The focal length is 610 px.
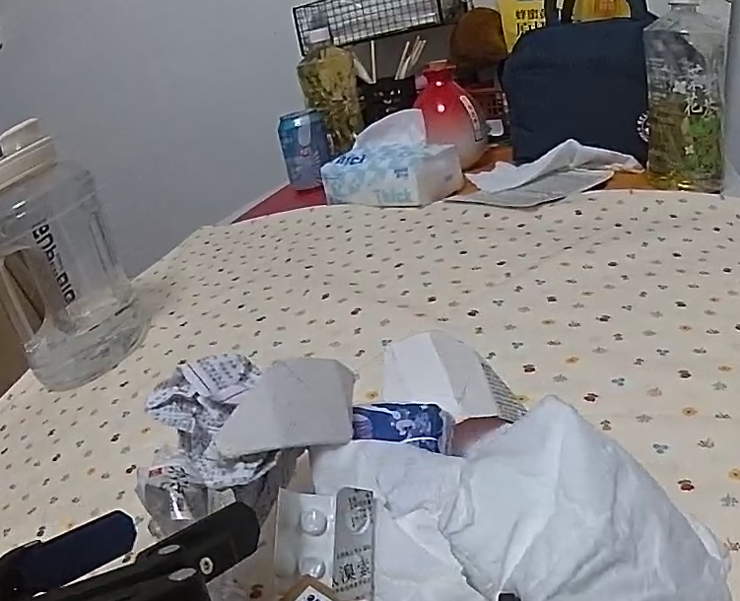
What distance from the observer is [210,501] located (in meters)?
0.203

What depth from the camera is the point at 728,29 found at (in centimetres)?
75.8

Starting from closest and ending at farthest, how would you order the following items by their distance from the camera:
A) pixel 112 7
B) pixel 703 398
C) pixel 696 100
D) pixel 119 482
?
1. pixel 703 398
2. pixel 119 482
3. pixel 696 100
4. pixel 112 7

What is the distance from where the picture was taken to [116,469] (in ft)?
1.169

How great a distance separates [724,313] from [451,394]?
0.710 feet

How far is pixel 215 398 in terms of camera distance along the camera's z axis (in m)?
0.232

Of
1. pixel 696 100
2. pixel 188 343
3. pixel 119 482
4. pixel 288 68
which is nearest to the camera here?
pixel 119 482

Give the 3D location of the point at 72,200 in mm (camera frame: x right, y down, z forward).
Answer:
(-249, -95, 459)

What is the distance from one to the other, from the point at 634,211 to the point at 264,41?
890 millimetres

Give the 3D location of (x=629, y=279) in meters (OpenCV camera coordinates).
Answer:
(0.187, -0.021, 0.416)

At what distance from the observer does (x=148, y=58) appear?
1.277m

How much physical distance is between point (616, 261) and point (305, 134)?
1.677 ft

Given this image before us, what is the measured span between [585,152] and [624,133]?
0.052 meters

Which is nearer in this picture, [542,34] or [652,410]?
[652,410]

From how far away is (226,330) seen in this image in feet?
1.610

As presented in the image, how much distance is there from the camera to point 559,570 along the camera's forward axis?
10.7cm

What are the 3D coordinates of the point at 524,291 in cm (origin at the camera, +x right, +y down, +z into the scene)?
(11.0, -0.8, 42.7)

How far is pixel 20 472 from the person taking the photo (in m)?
0.393

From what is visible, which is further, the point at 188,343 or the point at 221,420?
the point at 188,343

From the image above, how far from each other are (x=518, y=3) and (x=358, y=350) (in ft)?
2.138

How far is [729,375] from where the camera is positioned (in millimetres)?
291

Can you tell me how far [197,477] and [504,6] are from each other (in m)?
0.822
